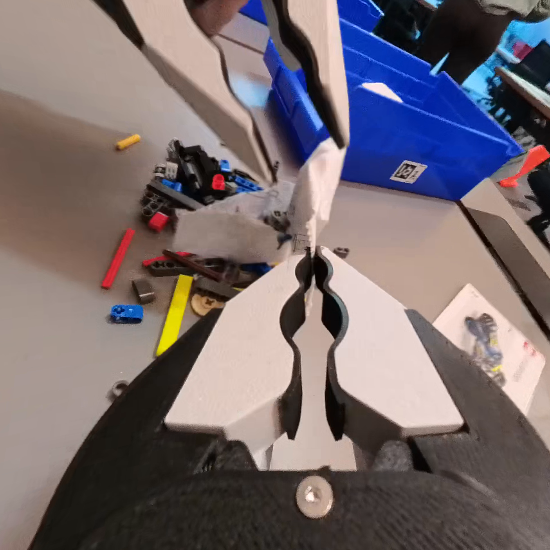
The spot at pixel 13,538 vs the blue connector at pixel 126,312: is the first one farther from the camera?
Nope.

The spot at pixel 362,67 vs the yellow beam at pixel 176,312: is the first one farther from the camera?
Yep.

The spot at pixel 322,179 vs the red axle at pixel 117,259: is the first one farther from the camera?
Nope.

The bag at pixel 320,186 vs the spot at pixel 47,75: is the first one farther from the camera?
Nope.

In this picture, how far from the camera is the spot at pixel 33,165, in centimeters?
Roughly 23.3 cm.

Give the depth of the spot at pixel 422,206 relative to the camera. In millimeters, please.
It's 401 mm away.

